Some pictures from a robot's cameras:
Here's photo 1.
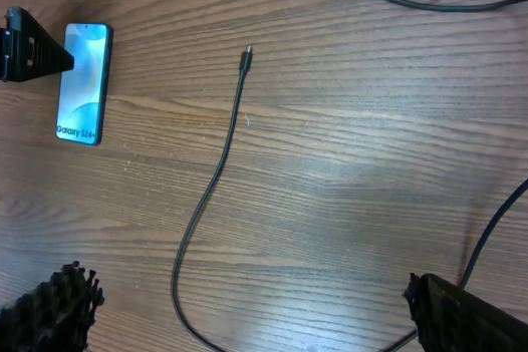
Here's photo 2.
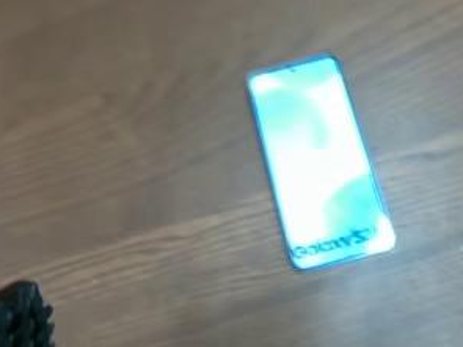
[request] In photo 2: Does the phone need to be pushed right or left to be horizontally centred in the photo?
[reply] left
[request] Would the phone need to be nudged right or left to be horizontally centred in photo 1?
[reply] right
